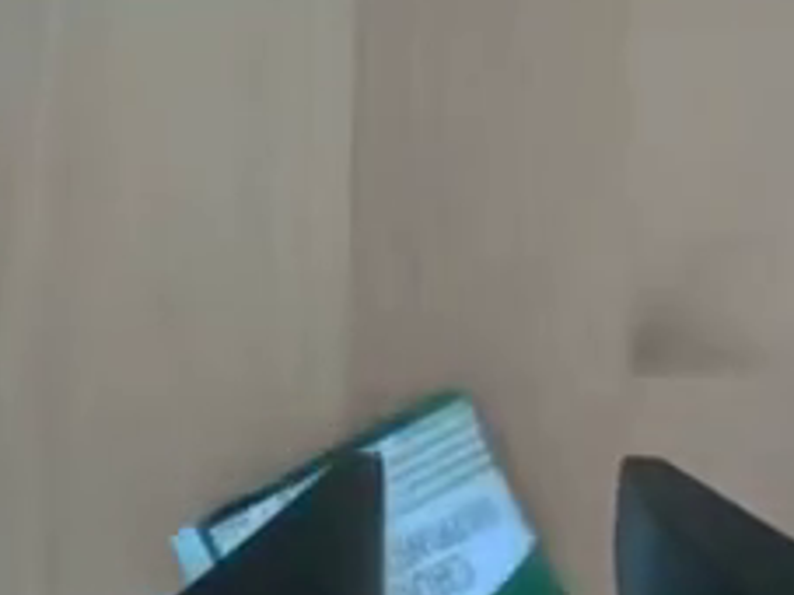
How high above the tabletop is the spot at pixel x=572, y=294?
0.00 metres
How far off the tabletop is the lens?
0.18 metres
